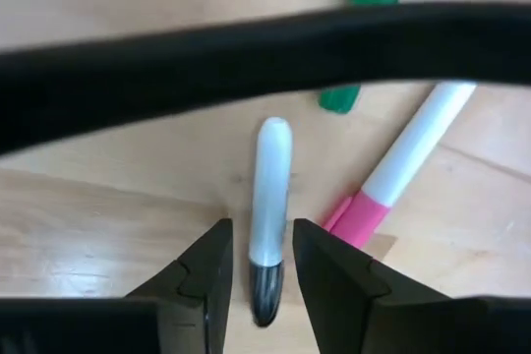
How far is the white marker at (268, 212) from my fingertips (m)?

The fingertips are 0.010 metres from the white marker at (268, 212).

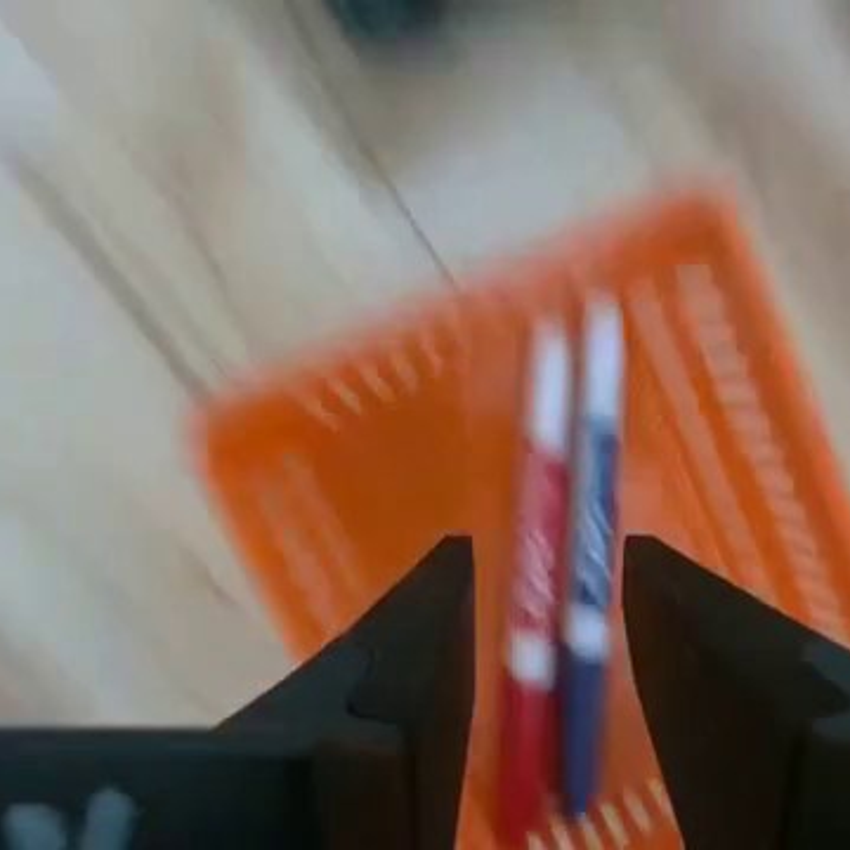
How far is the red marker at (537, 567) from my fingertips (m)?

The fingertips are 0.089 metres from the red marker at (537, 567).

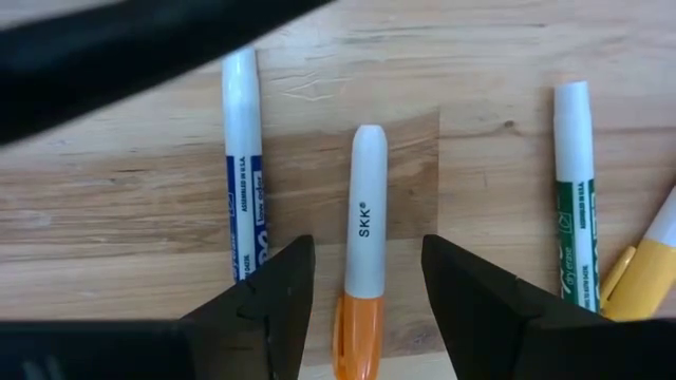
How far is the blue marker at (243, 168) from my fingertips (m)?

The fingertips are 0.048 metres from the blue marker at (243, 168).

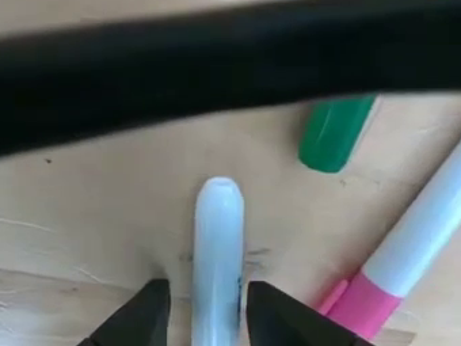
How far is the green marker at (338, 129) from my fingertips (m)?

The fingertips are 0.051 metres from the green marker at (338, 129).

